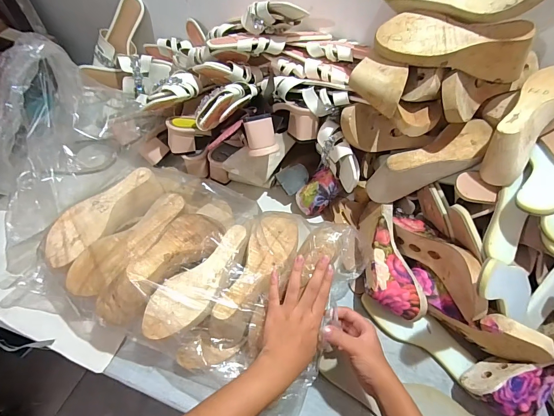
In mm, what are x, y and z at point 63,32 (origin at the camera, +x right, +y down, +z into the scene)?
(-634, -524, 1033)

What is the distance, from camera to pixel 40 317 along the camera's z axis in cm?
56.8

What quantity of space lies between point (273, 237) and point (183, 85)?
0.347m

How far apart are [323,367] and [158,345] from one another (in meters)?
0.262

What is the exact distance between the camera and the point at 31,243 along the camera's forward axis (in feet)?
1.926

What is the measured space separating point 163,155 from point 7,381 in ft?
3.238

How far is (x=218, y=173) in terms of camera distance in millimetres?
734

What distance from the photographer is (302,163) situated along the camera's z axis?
69.5 centimetres

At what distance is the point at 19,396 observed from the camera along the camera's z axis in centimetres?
113.6

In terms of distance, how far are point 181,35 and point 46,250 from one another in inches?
23.95

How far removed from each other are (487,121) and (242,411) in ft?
1.913

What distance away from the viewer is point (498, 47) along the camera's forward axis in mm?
462

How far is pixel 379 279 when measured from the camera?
526 millimetres

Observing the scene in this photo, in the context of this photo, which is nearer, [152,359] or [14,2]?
[152,359]

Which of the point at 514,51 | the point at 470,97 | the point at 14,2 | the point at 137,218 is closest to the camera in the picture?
the point at 514,51

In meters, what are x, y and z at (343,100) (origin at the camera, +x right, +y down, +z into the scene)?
(0.111, -0.176, 0.541)

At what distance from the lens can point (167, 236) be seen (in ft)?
1.688

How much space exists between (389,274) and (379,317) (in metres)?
0.080

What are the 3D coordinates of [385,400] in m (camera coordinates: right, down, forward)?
(0.131, 0.231, 0.395)

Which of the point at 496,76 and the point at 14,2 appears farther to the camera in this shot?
the point at 14,2

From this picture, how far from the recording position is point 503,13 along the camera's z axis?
43.0cm

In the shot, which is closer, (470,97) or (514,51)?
(514,51)

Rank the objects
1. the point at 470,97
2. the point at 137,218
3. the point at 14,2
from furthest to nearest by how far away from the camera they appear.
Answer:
the point at 14,2 → the point at 137,218 → the point at 470,97
